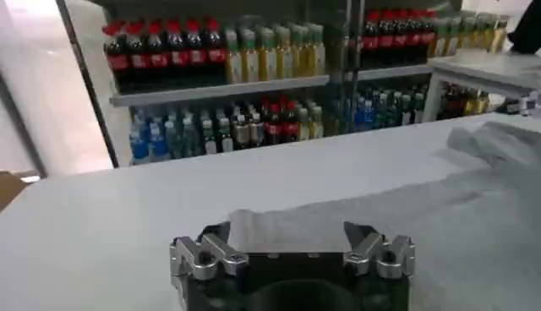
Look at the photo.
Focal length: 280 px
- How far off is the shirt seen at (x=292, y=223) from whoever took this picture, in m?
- 0.300 m
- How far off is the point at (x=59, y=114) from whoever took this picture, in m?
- 1.595 m
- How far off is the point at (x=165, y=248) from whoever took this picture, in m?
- 0.275 m
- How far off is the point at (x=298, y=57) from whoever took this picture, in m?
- 1.179 m
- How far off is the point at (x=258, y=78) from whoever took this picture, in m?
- 1.162 m
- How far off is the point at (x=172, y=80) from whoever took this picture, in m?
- 1.100 m
